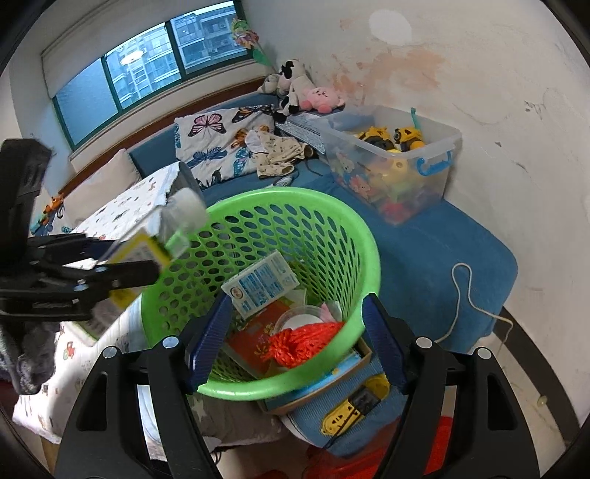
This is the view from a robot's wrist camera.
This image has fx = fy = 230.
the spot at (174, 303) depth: 26 centimetres
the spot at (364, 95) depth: 82 centimetres
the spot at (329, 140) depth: 73 centimetres
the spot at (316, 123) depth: 73 centimetres
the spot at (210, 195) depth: 104 centimetres
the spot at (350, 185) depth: 75 centimetres
